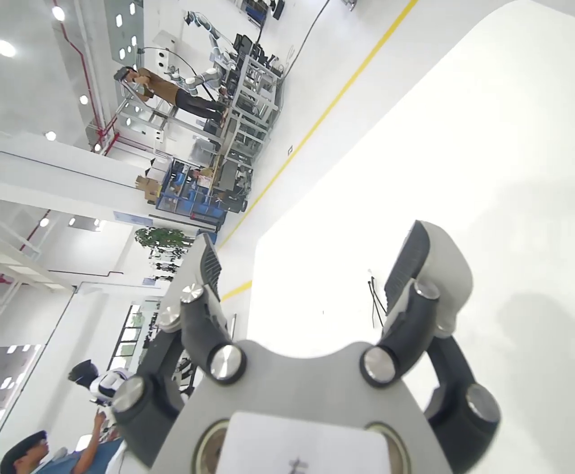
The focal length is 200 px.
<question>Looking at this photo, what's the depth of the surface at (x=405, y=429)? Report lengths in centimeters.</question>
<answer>4.7 cm</answer>
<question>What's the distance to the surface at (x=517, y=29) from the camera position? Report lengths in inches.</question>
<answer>10.8 in</answer>
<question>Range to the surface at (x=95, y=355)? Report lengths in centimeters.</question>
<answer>473.7 cm</answer>
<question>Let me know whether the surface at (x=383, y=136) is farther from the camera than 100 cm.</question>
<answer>Nope</answer>
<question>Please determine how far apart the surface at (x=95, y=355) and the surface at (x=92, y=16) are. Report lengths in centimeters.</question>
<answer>739.5 cm</answer>
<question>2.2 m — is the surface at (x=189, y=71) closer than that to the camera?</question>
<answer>Nope</answer>
